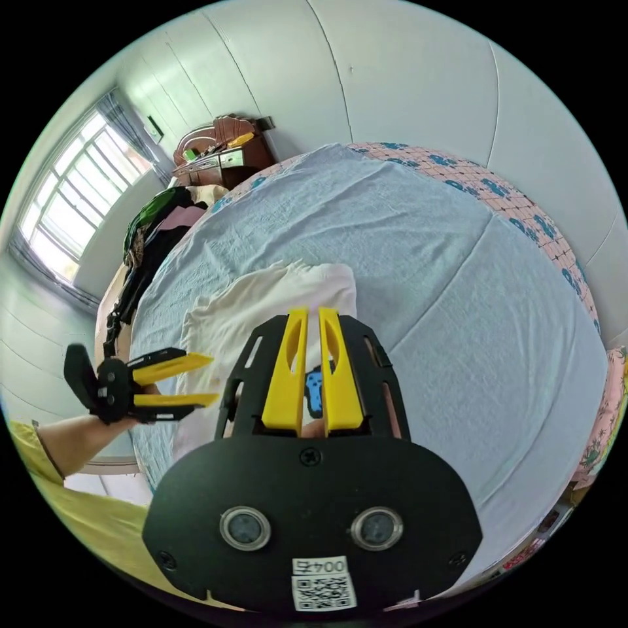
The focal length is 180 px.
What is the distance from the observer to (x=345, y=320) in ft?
0.343

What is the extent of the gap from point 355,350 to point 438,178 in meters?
0.560

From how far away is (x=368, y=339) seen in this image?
0.308 feet

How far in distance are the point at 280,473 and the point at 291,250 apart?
0.348 metres

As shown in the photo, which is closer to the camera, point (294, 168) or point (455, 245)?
point (455, 245)

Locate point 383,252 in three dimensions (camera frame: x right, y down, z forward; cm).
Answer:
(11.5, -11.3, 28.7)

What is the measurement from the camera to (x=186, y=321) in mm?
309

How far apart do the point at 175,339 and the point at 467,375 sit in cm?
54.1

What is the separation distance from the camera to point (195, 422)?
238 millimetres

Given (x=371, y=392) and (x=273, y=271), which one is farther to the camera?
(x=273, y=271)

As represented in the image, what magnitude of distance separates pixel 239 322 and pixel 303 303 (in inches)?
4.62

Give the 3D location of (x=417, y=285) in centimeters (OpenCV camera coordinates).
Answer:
(15.5, -5.0, 25.0)

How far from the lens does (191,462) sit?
39 millimetres

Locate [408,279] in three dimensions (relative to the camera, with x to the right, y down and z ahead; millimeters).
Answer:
(143, -60, 257)

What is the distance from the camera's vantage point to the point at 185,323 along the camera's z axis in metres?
0.308

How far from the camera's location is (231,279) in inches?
13.72

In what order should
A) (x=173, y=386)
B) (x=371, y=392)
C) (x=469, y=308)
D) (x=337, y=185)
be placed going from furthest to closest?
(x=337, y=185) → (x=173, y=386) → (x=469, y=308) → (x=371, y=392)

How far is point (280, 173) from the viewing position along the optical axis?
0.473 metres

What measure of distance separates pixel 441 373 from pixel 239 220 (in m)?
0.556

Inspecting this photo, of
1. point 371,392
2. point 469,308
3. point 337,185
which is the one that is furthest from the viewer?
point 337,185

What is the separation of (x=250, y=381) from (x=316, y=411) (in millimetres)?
166

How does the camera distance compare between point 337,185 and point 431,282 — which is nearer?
point 431,282

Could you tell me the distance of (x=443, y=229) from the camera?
0.896 ft
